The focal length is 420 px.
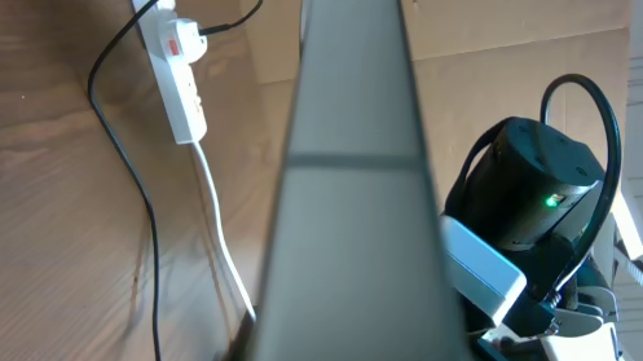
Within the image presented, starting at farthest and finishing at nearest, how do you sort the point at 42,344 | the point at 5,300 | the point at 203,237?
1. the point at 203,237
2. the point at 42,344
3. the point at 5,300

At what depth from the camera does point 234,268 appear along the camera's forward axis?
2.213 ft

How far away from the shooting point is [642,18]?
2618 millimetres

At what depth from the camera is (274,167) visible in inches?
39.59

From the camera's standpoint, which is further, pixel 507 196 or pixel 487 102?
pixel 487 102

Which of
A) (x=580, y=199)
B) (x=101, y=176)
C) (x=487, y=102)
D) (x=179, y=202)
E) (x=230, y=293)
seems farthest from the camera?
(x=487, y=102)

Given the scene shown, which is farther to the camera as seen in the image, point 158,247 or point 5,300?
point 158,247

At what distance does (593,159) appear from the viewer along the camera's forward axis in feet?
0.785

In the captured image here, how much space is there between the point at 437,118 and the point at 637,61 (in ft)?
8.857

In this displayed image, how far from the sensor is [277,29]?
90.3cm

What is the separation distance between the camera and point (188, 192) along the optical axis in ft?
1.848

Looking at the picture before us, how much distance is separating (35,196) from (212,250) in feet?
1.026

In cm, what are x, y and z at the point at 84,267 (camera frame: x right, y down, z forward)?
(-20.1, 7.3, 36.4)

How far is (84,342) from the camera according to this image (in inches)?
13.92

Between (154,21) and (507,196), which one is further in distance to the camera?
(154,21)

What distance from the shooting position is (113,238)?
1.324ft

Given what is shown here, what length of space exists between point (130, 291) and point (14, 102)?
0.658 feet

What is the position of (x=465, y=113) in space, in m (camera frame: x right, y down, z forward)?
(0.309, -0.145, 0.889)

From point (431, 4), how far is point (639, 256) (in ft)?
11.407

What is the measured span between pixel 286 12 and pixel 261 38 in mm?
78

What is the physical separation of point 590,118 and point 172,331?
2.887ft

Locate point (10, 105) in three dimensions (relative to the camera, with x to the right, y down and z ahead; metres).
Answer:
(-0.224, -0.054, 0.308)

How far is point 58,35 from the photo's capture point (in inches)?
14.28
